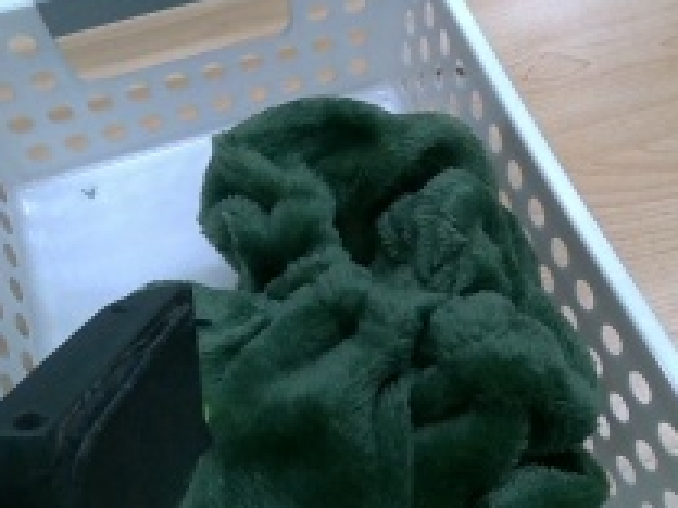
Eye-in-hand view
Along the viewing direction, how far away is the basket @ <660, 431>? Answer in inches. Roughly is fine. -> 7
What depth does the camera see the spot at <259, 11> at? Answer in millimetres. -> 302
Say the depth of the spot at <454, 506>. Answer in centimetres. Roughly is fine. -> 15
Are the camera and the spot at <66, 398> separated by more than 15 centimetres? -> No
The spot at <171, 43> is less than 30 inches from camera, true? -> Yes
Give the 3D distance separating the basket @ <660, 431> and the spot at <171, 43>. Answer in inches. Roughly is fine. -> 9
